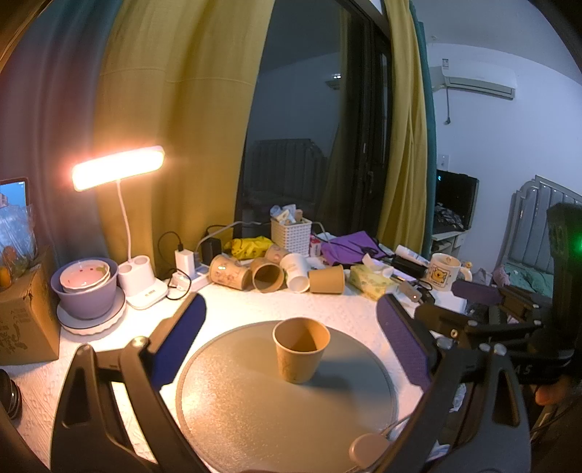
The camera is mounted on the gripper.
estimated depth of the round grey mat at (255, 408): 8.7 in.
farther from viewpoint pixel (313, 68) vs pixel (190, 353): Pixel (313, 68).
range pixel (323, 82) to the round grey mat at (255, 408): 54.5 in.
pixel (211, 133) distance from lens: 17.7 in.
